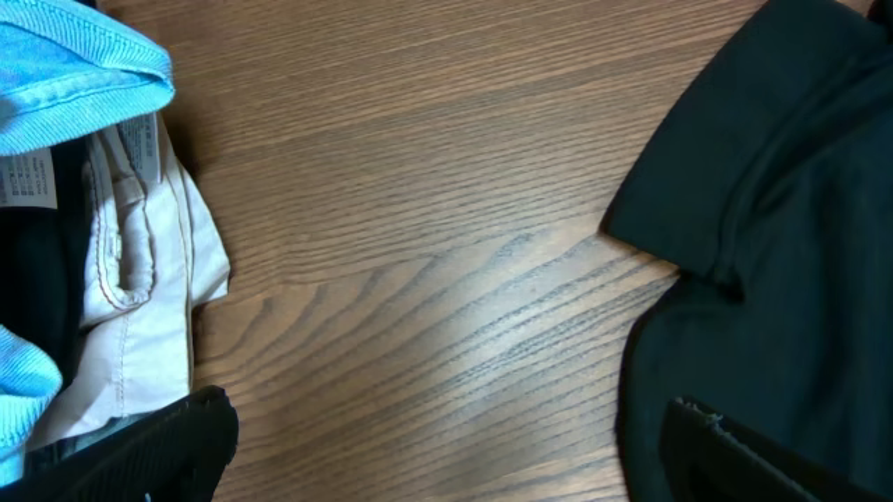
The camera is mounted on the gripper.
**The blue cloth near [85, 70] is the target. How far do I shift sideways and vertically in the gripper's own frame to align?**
The gripper should go 14.3 cm left and 5.9 cm up.

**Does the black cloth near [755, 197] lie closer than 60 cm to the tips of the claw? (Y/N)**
Y

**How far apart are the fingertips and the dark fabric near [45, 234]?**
I'd put it at 18.6 cm.

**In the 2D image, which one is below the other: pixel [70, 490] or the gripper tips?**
In the 2D image, pixel [70, 490] is below the gripper tips.

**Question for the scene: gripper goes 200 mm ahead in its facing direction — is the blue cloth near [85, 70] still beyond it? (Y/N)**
N

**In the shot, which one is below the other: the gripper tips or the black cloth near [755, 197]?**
In the shot, the gripper tips are below the black cloth near [755, 197].

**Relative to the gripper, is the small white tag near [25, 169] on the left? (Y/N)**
Y

